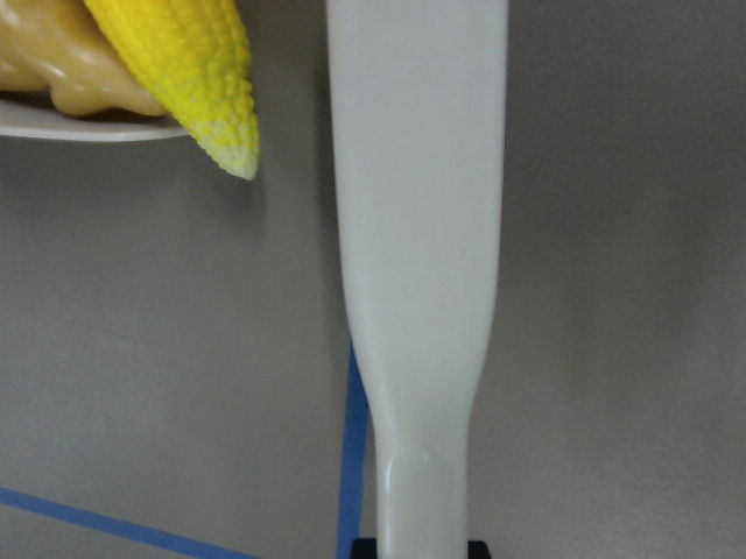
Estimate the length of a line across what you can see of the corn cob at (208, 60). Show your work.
Actual span ≈ 3.6 cm
Opposite edges: (155, 98), (247, 34)
Span in pixels = √((247 - 155)² + (98 - 34)²) = 112 px
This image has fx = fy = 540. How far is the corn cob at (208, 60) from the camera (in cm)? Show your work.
Distance = focal length · actual span / span in pixels = 540 · 3.6 / 112 = 17.4 cm
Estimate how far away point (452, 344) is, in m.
0.119
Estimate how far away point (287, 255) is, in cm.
21.7
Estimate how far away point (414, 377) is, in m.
0.121
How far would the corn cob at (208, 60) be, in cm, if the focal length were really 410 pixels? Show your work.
Distance = focal length · actual span / span in pixels = 410 · 3.6 / 112 = 13.2 cm
